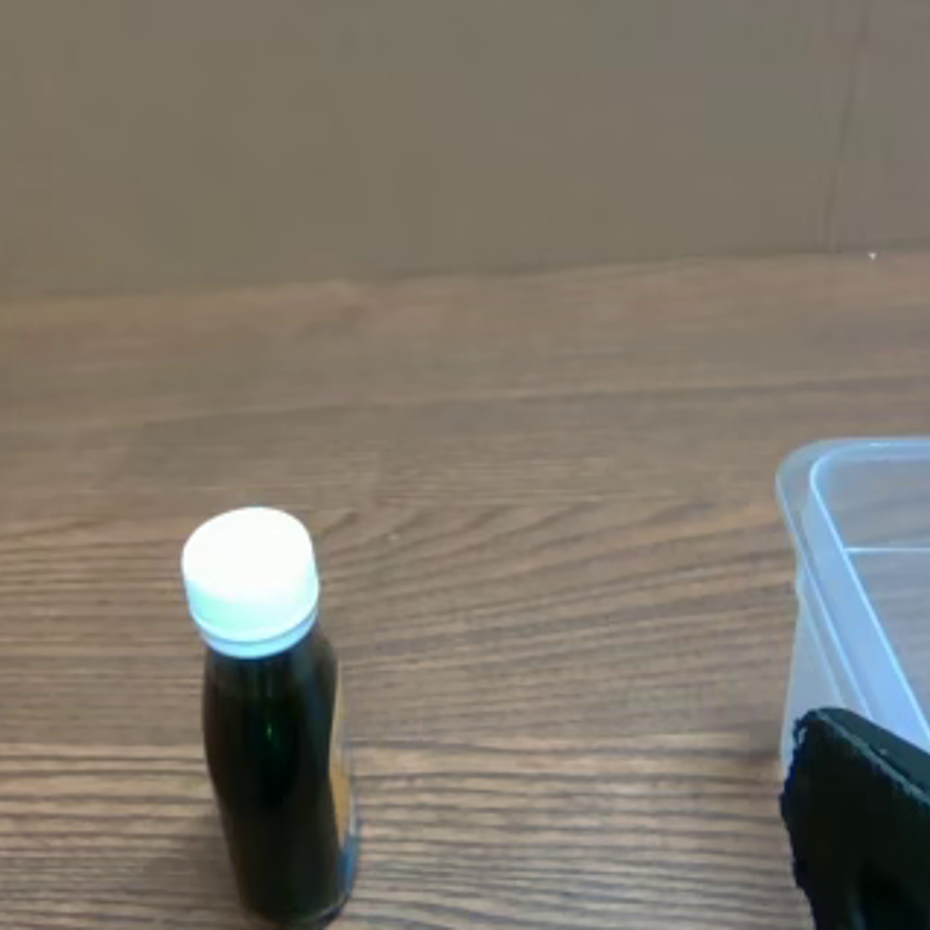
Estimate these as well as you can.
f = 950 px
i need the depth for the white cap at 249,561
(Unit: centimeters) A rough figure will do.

21 cm

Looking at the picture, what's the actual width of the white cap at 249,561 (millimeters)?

29 mm

